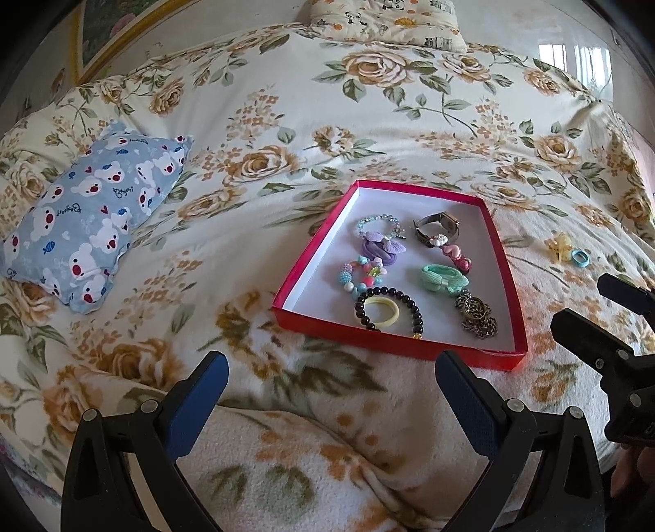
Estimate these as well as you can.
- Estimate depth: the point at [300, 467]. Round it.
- approximately 13 centimeters
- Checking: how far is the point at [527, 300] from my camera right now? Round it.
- approximately 21 centimeters
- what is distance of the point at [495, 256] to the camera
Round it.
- approximately 26 centimeters
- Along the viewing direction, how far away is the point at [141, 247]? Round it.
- approximately 42 centimeters
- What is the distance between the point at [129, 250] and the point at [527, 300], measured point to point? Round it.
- approximately 69 centimeters
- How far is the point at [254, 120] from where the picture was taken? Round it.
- approximately 52 centimeters
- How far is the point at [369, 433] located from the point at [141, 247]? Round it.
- approximately 53 centimeters
